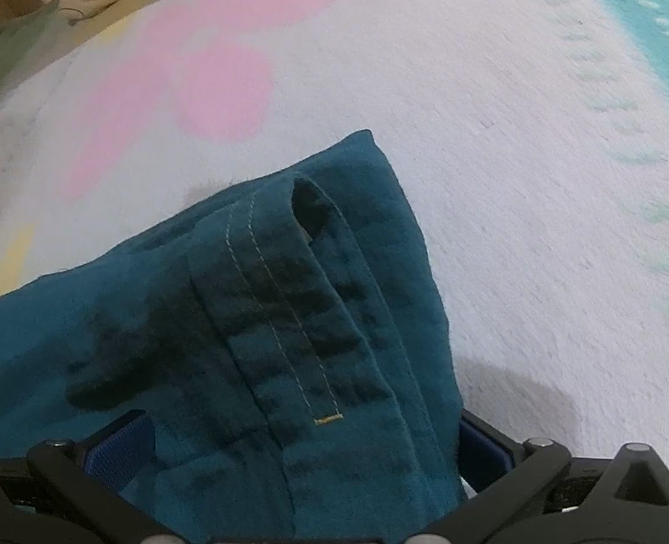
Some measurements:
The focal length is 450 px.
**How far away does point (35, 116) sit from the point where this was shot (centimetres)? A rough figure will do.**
~37 cm

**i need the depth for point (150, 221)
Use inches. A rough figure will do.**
~9 in

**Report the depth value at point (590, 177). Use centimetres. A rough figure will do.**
~16 cm

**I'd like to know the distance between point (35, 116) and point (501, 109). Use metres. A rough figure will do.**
~0.43 m

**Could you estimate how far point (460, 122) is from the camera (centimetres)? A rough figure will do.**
~20 cm

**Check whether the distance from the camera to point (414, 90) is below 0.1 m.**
no

